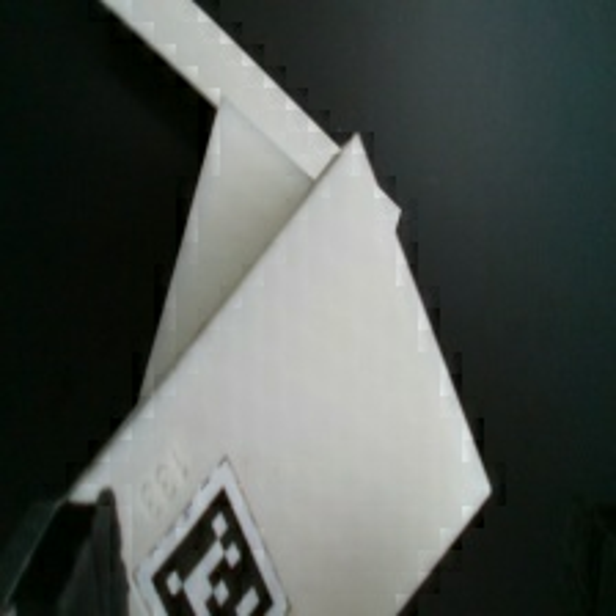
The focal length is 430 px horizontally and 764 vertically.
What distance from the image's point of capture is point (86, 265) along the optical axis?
9.64 inches

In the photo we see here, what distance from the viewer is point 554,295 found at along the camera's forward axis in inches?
11.64

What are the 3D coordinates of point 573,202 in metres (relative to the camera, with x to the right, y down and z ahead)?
(0.175, -0.038, 0.292)

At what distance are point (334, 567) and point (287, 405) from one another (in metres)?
0.025

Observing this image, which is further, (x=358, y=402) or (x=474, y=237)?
(x=474, y=237)

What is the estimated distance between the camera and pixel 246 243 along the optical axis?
0.125 metres

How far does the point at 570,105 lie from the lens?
285 millimetres

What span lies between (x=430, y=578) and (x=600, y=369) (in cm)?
14.6

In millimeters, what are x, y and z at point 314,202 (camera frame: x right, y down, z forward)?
(1, -13, 96)

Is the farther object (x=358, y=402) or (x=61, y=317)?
(x=61, y=317)

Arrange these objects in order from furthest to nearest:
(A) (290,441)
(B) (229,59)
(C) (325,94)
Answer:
(C) (325,94) > (B) (229,59) > (A) (290,441)

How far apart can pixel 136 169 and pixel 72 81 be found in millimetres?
41

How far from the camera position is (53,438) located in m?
0.251

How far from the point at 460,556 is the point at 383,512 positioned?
9.02 inches

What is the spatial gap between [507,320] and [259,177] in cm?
22.3

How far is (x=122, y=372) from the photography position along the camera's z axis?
0.254 m

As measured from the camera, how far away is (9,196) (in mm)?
235

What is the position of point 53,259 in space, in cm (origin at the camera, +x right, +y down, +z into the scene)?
(-14.4, -1.3, 24.2)

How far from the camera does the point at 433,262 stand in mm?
279

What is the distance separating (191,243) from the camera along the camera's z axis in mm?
124

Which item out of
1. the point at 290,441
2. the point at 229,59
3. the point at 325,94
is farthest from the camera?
the point at 325,94

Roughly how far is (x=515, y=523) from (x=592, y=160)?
0.488 feet

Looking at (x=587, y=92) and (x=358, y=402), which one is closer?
(x=358, y=402)
